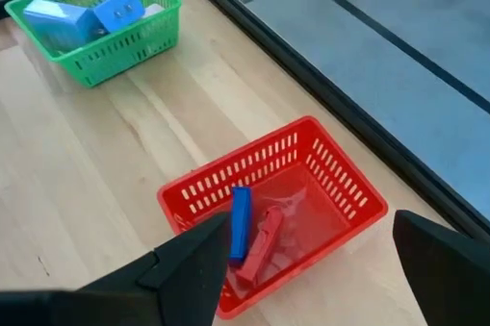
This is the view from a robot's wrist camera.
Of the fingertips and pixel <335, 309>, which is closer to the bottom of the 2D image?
Pixel <335, 309>
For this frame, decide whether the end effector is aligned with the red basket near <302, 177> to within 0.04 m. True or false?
False
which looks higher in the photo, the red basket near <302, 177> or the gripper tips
The red basket near <302, 177>
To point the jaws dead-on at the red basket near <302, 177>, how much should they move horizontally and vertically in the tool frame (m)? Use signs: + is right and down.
(0.004, 0.062)
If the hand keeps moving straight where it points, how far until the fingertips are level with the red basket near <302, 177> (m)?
0.199
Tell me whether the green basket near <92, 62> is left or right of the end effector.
left
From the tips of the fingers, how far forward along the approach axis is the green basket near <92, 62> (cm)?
25.5
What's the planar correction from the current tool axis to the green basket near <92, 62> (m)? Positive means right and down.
(-0.220, -0.048)
